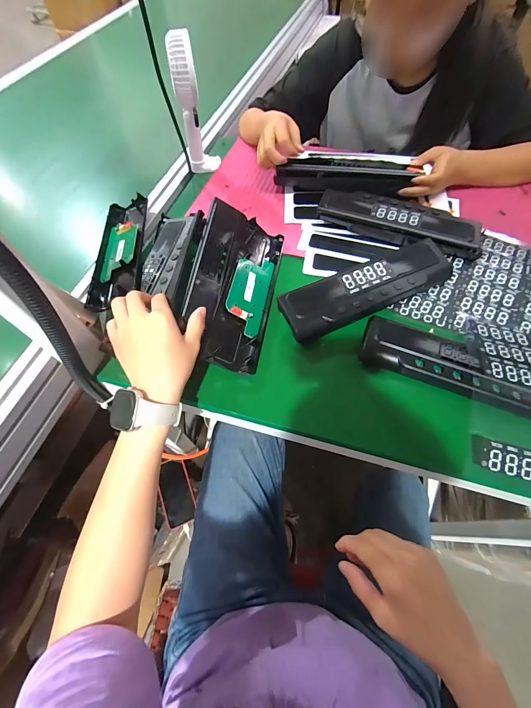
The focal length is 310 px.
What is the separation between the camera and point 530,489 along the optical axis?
316 mm

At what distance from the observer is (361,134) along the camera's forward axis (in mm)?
662

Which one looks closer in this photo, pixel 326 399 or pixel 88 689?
pixel 88 689

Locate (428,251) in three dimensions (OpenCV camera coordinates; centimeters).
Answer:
(23.1, -14.5, 43.4)

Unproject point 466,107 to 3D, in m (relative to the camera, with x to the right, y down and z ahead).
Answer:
(0.372, -0.457, 0.567)

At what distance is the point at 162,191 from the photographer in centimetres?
57.9

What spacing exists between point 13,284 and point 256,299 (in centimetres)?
26.7

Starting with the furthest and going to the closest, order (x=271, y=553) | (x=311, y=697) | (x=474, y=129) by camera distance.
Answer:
(x=474, y=129), (x=271, y=553), (x=311, y=697)

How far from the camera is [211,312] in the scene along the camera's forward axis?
1.296ft

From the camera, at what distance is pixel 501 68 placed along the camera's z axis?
1.803 feet

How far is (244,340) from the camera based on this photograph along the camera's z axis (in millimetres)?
410

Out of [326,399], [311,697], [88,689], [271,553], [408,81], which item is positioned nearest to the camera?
[88,689]

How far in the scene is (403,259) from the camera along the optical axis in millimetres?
432

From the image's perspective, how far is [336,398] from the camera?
0.379 metres

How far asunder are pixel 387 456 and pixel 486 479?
0.101 meters

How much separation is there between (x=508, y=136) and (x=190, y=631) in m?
1.002

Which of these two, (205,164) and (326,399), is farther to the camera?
(205,164)

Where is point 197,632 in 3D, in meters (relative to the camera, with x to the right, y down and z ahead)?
(-0.092, 0.375, 0.413)

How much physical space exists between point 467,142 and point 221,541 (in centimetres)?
88.2

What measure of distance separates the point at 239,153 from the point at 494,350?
591mm

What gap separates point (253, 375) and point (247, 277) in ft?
0.477

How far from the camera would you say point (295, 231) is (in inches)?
20.26

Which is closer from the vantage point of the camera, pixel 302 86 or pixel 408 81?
pixel 408 81
